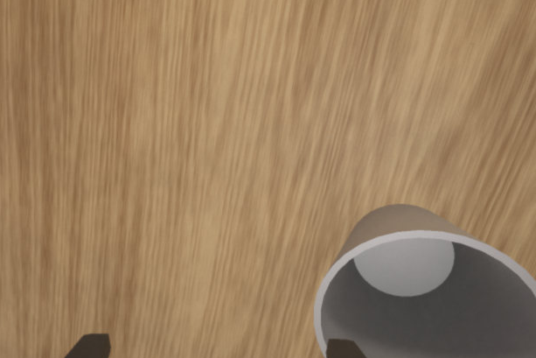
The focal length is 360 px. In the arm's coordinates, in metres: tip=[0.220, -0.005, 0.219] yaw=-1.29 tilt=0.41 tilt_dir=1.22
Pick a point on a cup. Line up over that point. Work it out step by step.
Cup: pixel (436, 306)
Where the gripper would land: (303, 188)
Error right in the picture ≈ 0.080 m
Error up in the picture ≈ -0.056 m
Picture right, in the arm's axes = (cos(yaw), sin(yaw)) = (cos(-1.29), sin(-1.29)) = (0.277, -0.961)
Picture up, in the arm's axes = (-sin(yaw), cos(yaw)) = (0.961, 0.277)
Move = error right × picture right + error up × picture up = 0.080 × (0.277, -0.961) + (-0.056) × (0.961, 0.277) = (-0.032, -0.092) m
Target = tip + move = (0.220, -0.005) + (-0.032, -0.092) = (0.188, -0.097) m
Length of the move = √((-0.032)² + (-0.092)²) = 0.097 m
Already lined up (within 0.02 m)? 0.097 ≥ 0.02, so no
